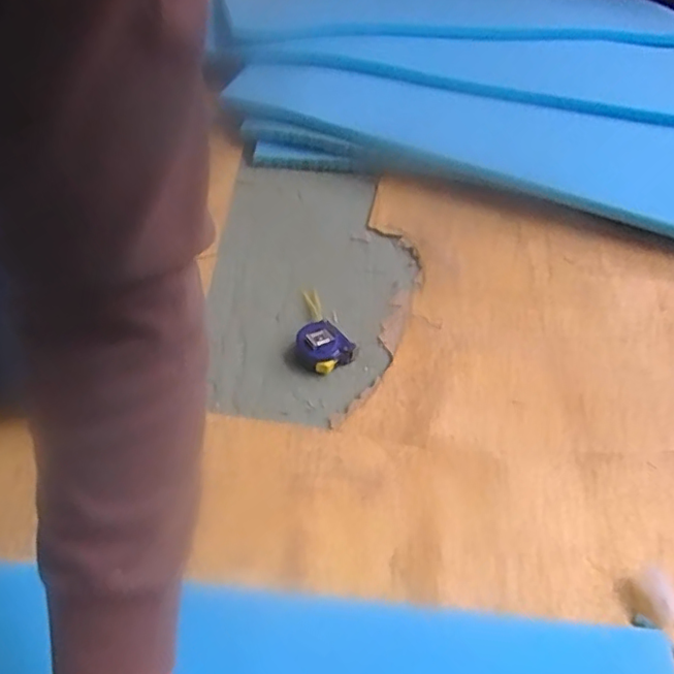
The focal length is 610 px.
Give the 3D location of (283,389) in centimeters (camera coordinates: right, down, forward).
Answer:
(-5.8, 5.7, 66.2)

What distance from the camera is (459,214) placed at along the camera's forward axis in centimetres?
89.0

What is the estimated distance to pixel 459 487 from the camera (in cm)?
59.4

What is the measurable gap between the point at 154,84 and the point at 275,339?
0.494 meters

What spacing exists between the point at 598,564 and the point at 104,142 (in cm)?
53.2

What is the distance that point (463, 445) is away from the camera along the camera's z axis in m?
0.629

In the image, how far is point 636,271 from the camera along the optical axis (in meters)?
0.823

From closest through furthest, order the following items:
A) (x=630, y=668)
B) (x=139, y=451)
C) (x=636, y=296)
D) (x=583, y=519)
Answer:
(x=139, y=451) → (x=630, y=668) → (x=583, y=519) → (x=636, y=296)

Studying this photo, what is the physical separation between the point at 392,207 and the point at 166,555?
0.680 metres

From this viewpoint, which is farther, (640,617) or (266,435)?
(266,435)

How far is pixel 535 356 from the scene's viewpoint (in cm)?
71.7

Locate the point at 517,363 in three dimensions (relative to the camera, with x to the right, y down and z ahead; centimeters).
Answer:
(20.7, 3.1, 70.6)

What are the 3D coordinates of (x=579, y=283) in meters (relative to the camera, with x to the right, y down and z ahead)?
(0.316, -0.070, 0.806)

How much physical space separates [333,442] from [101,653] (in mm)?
347

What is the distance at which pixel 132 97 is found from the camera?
0.745ft

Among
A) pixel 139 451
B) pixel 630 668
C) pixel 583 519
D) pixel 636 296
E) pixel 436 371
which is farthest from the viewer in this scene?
pixel 636 296

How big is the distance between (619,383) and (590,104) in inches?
20.94

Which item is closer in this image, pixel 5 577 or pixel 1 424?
pixel 5 577

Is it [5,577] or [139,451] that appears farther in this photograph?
[5,577]

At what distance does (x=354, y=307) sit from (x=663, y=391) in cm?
36.1

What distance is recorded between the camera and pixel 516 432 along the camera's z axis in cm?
64.6

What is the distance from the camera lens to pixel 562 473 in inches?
24.36

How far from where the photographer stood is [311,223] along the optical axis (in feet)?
2.862
